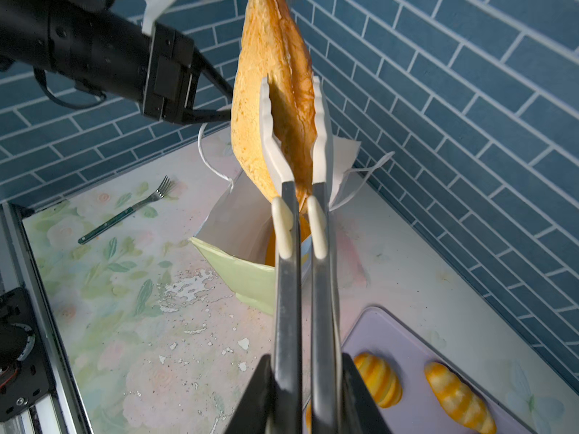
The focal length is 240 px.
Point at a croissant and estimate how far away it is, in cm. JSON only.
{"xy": [464, 405], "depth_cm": 41.6}
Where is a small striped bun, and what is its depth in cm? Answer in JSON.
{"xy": [379, 377], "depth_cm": 41.5}
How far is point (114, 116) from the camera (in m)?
0.559
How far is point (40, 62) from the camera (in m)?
0.166
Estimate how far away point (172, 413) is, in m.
0.406
